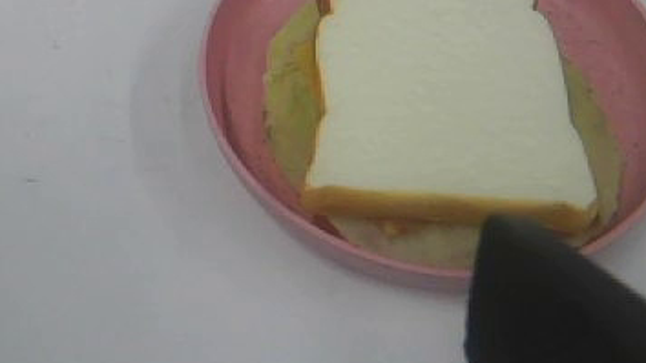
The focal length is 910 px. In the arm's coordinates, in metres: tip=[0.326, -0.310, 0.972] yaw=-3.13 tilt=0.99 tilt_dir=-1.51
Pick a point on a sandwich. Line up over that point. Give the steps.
Sandwich: pixel (448, 93)
Going straight down, the gripper lands: below the picture
Gap right in the picture ≈ 0.092 m
Gap up in the picture ≈ 0.156 m
Picture right, in the arm's axes = (cos(yaw), sin(yaw)) = (cos(-3.13), sin(-3.13)) = (-1.000, -0.012)
Picture up, in the arm's axes = (-sin(yaw), cos(yaw)) = (0.012, -1.000)
Move = gap right × picture right + gap up × picture up = 0.092 × (-1.000, -0.012) + 0.156 × (0.012, -1.000) = (-0.090, -0.157) m
Goal = tip + move = (0.326, -0.310) + (-0.090, -0.157) = (0.236, -0.467) m
Length of the move = √((-0.090)² + (-0.157)²) = 0.181 m
Lined up before the move (within 0.02 m)? 0.181 ≥ 0.02, so no
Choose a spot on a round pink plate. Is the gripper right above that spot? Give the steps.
Round pink plate: pixel (238, 57)
Going straight down, the gripper lands: below the picture
Gap right in the picture ≈ 0.007 m
Gap up in the picture ≈ 0.206 m
Picture right, in the arm's axes = (cos(yaw), sin(yaw)) = (cos(-3.13), sin(-3.13)) = (-1.000, -0.012)
Picture up, in the arm's axes = (-sin(yaw), cos(yaw)) = (0.012, -1.000)
Move = gap right × picture right + gap up × picture up = 0.007 × (-1.000, -0.012) + 0.206 × (0.012, -1.000) = (-0.005, -0.206) m
Goal = tip + move = (0.326, -0.310) + (-0.005, -0.206) = (0.321, -0.516) m
Length of the move = √((-0.005)² + (-0.206)²) = 0.206 m
Lined up (within 0.02 m)? 0.206 ≥ 0.02, so no
